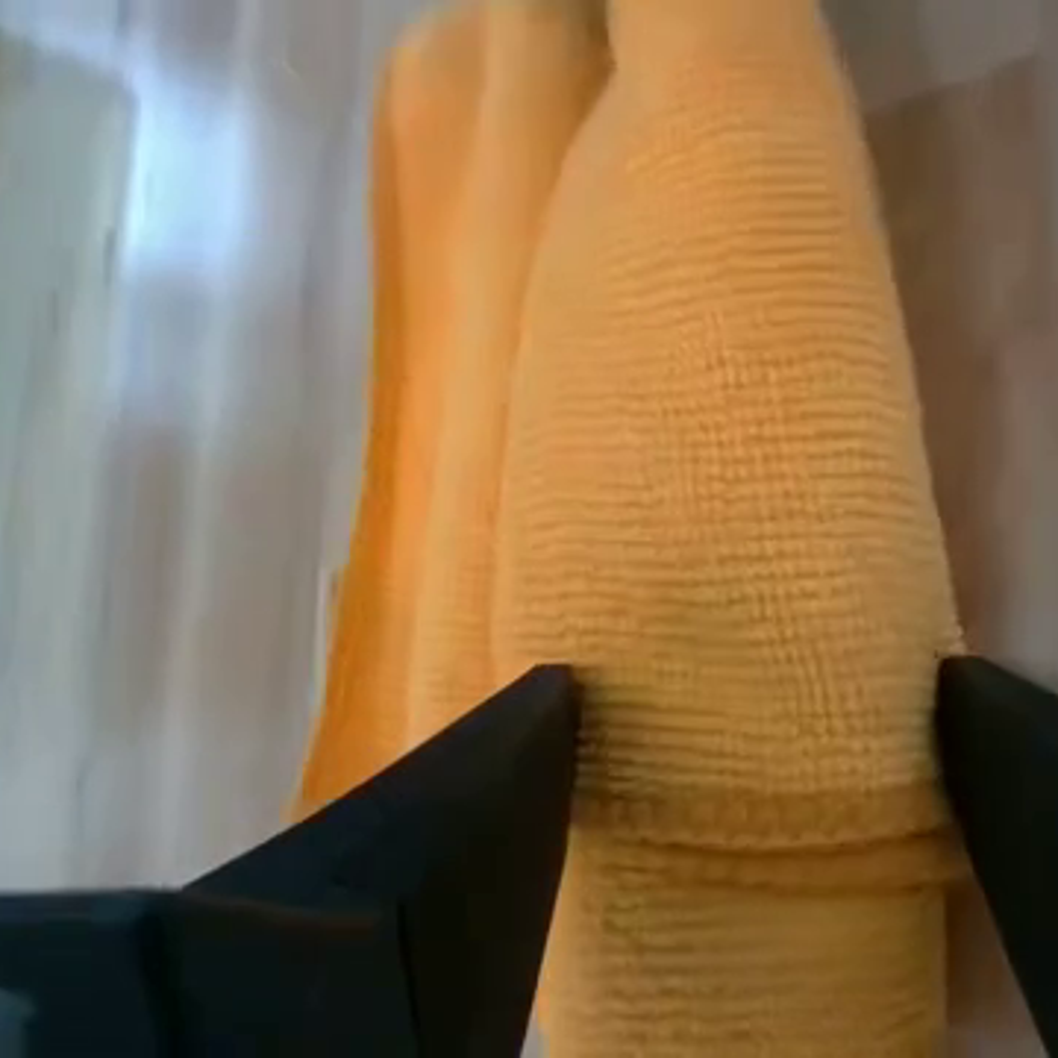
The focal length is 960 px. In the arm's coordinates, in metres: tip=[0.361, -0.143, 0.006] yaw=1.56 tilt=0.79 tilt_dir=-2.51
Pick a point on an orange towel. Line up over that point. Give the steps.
Orange towel: at (645, 518)
Going straight down, the gripper lands at: (751, 704)
Error right in the image ≈ -0.006 m
Error up in the image ≈ 0.020 m
Image right, in the arm's axes = (cos(yaw), sin(yaw)) = (cos(1.56), sin(1.56)) = (0.011, 1.000)
Image up, in the arm's axes = (-sin(yaw), cos(yaw)) = (-1.000, 0.011)
Move = error right × image right + error up × image up = -0.006 × (0.011, 1.000) + 0.020 × (-1.000, 0.011) = (-0.020, -0.006) m
Target = tip + move = (0.361, -0.143) + (-0.020, -0.006) = (0.341, -0.149) m
Length of the move = √((-0.020)² + (-0.006)²) = 0.021 m
Lined up already (within 0.02 m)? 0.021 ≥ 0.02, so no
